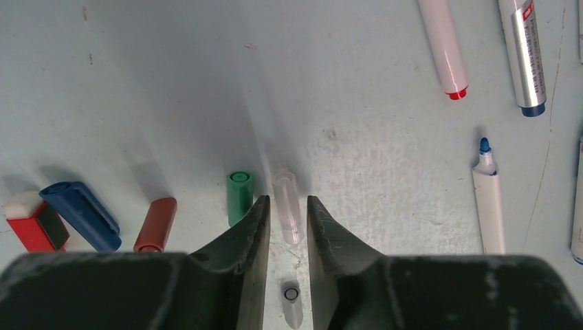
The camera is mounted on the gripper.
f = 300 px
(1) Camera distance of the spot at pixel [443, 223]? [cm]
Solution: 18.2
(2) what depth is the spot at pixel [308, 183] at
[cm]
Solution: 15.2
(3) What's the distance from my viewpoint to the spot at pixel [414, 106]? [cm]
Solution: 13.6
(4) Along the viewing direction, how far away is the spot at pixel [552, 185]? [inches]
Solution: 7.0
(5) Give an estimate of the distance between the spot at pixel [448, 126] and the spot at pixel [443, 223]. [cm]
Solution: 6.9
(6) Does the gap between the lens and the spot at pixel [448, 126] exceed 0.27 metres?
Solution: Nope
